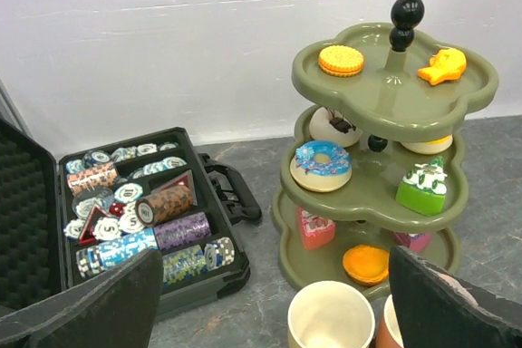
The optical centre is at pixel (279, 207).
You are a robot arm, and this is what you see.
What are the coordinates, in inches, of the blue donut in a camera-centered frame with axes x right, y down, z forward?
(2.5, -1.7, 17.0)
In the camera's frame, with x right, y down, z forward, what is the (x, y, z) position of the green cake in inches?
(5.8, -0.5, 16.1)
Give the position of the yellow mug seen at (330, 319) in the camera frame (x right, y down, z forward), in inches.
(2.1, 4.6, 16.2)
